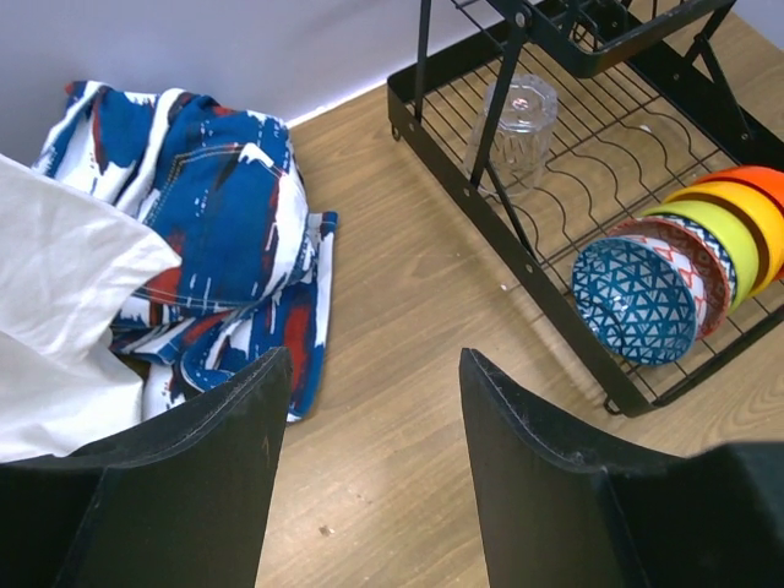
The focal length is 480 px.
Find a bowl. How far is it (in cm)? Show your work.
Location: (635, 303)
Endpoints: (589, 244), (679, 357)
Size in the image = sqrt((679 - 589)**2 + (357 - 244)**2) = 144 px
Actual size ~ 11.7 cm
Distance = focal length * actual size / size in the image = 480 * 11.7 / 144 = 39.0 cm
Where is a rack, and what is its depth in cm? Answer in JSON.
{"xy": [643, 128], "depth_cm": 52.5}
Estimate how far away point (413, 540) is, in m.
0.402
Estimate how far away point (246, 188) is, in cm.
42.9
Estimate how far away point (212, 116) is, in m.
0.436
